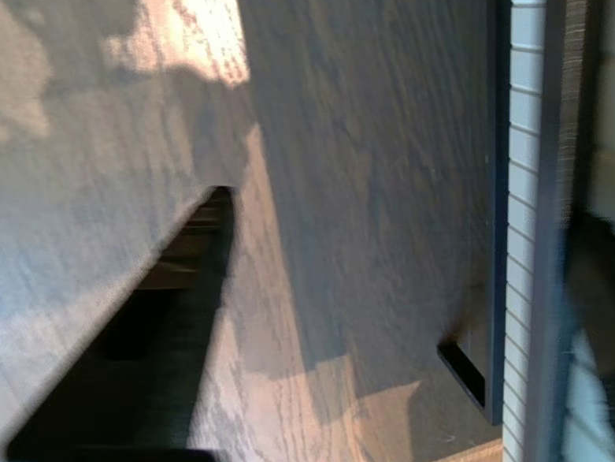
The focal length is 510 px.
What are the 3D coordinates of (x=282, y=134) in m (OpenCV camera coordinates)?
(-0.018, -0.071, 0.381)

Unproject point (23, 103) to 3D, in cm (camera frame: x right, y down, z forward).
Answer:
(-17.9, -8.0, 33.8)

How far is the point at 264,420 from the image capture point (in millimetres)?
476

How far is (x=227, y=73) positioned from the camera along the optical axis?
0.36 metres

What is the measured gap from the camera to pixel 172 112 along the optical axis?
359 millimetres

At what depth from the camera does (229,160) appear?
14.94 inches

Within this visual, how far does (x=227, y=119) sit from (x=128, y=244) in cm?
11.8

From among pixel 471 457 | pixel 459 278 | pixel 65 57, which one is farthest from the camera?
pixel 471 457

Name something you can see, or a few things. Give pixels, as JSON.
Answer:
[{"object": "thin bar handle", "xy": [553, 188]}]

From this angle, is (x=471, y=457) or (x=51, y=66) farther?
(x=471, y=457)

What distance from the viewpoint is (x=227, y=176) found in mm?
383

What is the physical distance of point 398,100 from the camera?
39.1 centimetres

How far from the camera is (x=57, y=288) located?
385mm

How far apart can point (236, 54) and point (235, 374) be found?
263mm

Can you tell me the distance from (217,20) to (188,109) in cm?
6.2

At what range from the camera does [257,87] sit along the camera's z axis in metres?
0.36

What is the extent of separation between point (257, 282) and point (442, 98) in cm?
21.0

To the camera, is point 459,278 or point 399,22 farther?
point 459,278
